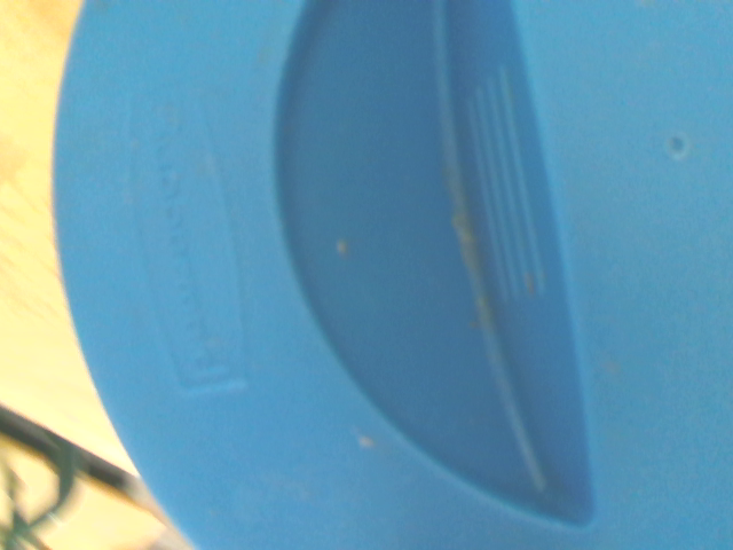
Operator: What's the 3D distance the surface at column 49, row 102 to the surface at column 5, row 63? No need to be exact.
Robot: 1 inch.
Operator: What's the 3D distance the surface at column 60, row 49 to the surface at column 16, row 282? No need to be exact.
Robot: 6 inches.
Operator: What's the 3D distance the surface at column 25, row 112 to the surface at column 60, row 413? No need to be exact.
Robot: 9 inches.
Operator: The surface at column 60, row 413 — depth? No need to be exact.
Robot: 20 inches.
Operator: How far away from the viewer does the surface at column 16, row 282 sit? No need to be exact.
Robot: 17 inches.
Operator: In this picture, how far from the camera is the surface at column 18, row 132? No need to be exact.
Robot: 15 inches.
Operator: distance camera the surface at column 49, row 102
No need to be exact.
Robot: 15 inches.
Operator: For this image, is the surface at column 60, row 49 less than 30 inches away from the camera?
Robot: Yes.
